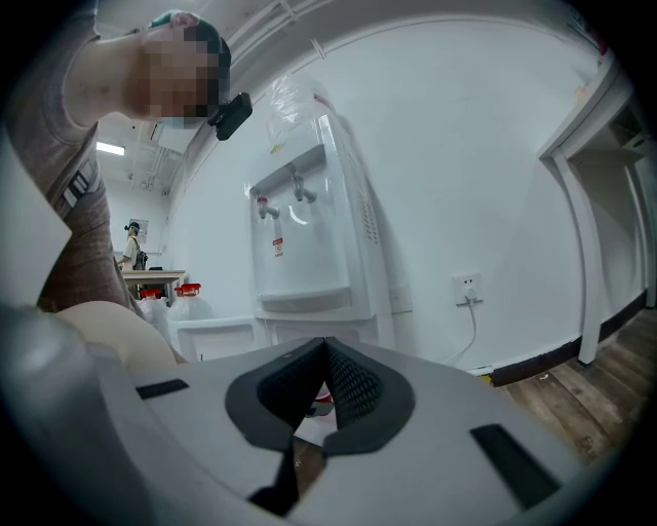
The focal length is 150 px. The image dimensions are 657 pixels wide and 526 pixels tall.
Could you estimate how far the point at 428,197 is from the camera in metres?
0.43

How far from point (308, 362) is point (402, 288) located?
44.8cm

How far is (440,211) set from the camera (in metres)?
0.41

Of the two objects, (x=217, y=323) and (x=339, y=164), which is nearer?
(x=339, y=164)

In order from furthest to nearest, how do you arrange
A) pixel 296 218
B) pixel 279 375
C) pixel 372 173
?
pixel 372 173, pixel 296 218, pixel 279 375

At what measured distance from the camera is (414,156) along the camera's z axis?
0.45 meters

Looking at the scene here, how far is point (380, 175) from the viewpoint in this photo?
1.654 feet

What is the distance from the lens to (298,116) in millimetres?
384

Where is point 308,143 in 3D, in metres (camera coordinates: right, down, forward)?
(-0.044, -0.260, 0.296)

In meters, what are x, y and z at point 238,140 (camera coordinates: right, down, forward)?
(-0.806, -1.077, 1.069)

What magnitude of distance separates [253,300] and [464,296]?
0.60 m

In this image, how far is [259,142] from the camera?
890 millimetres

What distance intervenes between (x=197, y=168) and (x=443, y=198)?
2812 millimetres

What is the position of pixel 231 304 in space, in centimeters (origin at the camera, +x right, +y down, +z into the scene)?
(-63.9, 29.3, 90.4)

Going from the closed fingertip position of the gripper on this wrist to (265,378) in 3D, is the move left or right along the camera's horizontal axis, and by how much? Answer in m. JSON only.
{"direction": "left", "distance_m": 0.020}

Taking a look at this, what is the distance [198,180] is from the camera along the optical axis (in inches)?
60.24

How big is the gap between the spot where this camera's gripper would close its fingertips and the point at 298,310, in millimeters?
191

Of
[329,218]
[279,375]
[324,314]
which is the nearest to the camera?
[279,375]

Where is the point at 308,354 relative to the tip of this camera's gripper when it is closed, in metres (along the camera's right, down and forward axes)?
(-0.005, 0.004, -0.023)

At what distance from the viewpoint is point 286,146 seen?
328 millimetres

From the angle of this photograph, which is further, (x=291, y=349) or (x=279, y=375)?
(x=291, y=349)

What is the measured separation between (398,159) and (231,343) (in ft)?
2.66

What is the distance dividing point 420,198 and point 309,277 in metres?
0.43

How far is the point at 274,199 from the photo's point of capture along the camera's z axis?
382mm

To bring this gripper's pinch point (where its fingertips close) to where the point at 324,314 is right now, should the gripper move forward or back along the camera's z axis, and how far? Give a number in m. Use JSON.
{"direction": "forward", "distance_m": 0.156}

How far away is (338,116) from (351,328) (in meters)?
0.90

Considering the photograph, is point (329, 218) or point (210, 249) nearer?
point (329, 218)
